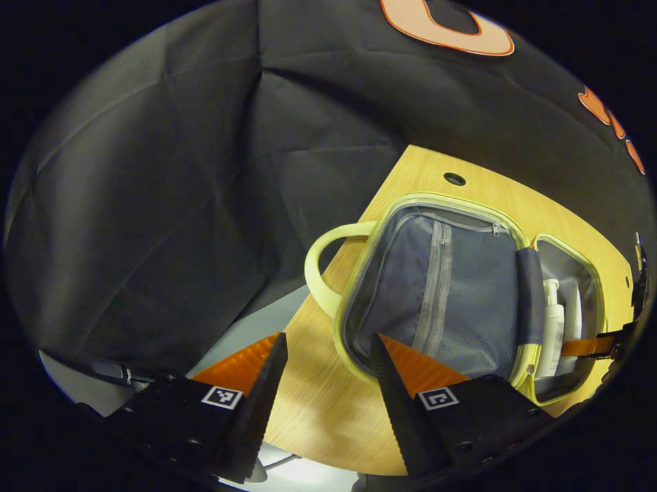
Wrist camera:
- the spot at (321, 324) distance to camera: 23.7 centimetres
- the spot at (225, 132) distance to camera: 44.8 centimetres
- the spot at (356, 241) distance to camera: 31.2 centimetres
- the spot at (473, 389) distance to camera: 5.6 centimetres
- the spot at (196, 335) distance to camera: 73.5 centimetres
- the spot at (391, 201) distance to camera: 39.3 centimetres
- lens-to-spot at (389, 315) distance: 22.3 centimetres
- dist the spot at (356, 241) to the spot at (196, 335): 85.8 centimetres
